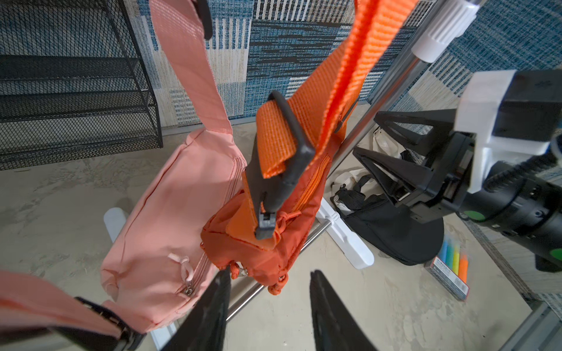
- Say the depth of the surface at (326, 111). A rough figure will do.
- The depth is 7 cm.
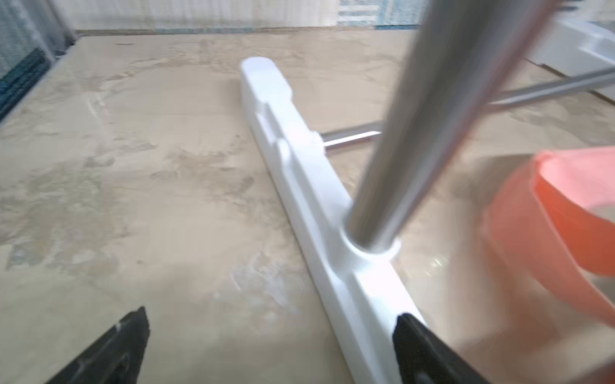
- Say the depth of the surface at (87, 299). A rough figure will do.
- The depth is 14 cm.
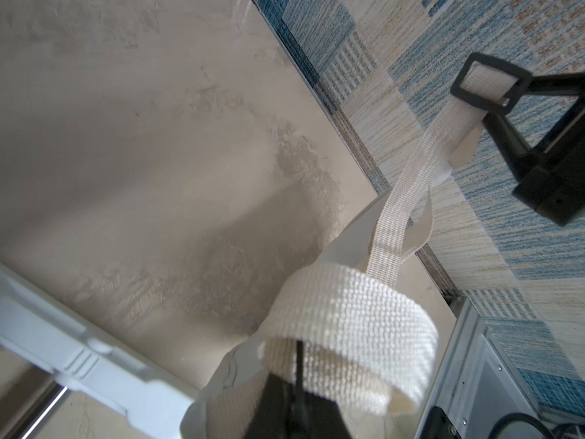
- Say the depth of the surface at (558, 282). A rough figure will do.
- The depth is 37 cm.
